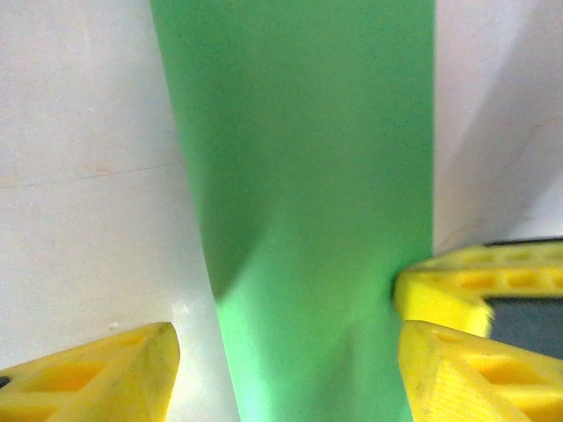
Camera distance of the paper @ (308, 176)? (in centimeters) I'd say 10.6 cm.
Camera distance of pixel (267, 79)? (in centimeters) I'd say 9.4 cm.
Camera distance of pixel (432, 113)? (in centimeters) I'd say 11.8 cm.
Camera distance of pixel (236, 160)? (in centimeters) I'd say 9.7 cm.
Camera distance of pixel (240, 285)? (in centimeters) I'd say 10.7 cm.
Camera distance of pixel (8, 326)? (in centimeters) I'd say 8.6 cm.
